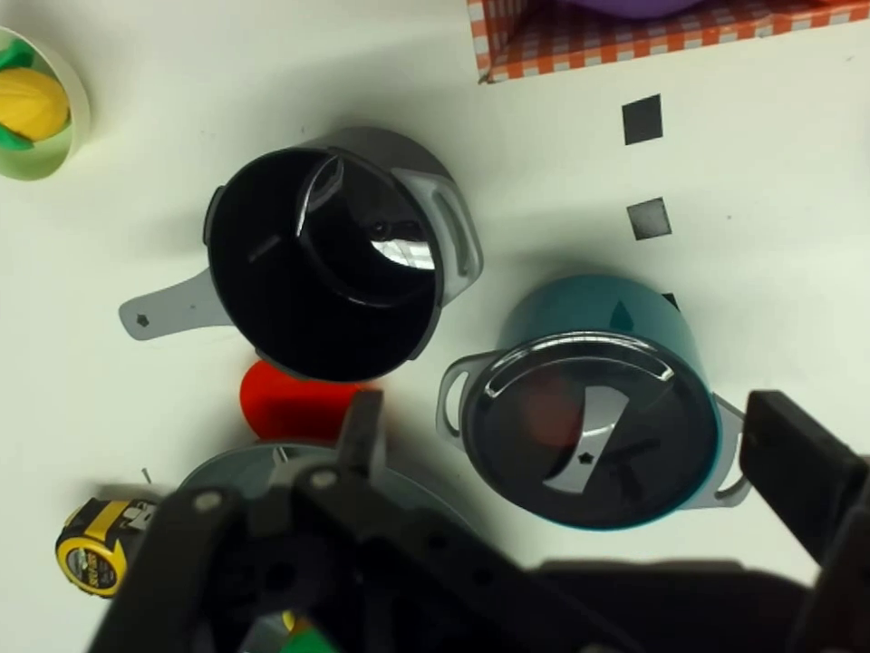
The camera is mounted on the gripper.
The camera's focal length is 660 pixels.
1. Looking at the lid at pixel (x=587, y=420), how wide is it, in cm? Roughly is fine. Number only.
11
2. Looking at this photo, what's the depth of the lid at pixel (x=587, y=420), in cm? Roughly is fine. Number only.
29
